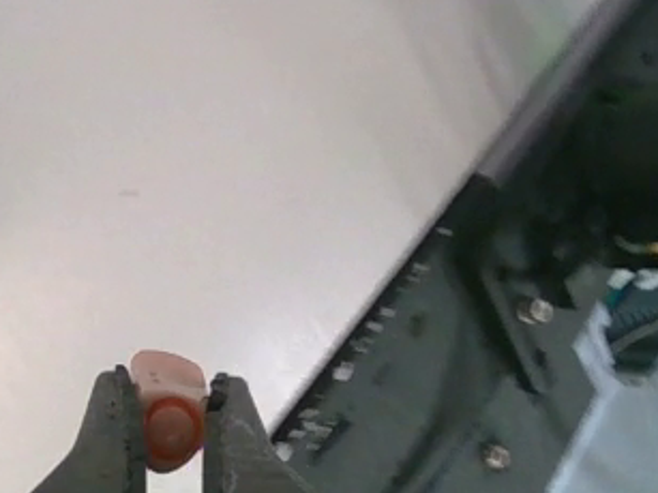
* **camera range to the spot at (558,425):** 37.1 cm
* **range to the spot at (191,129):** 24.0 cm
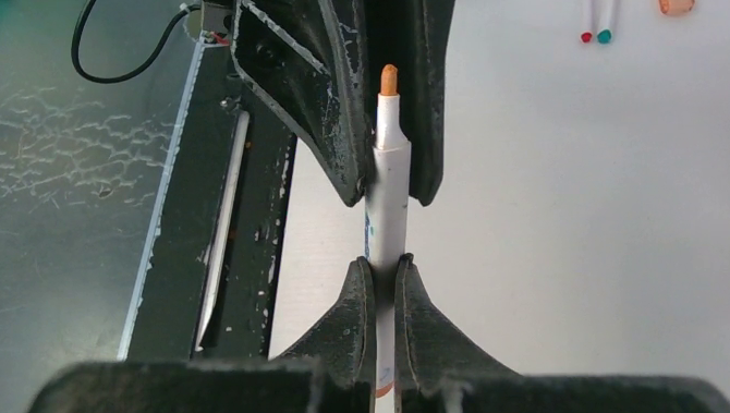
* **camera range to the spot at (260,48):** 16.4 cm
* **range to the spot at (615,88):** 40.7 cm
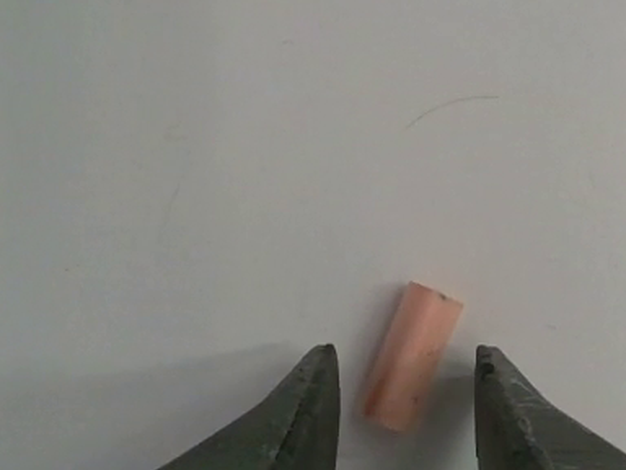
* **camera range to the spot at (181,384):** 16.1 cm
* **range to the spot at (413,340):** 14.4 cm
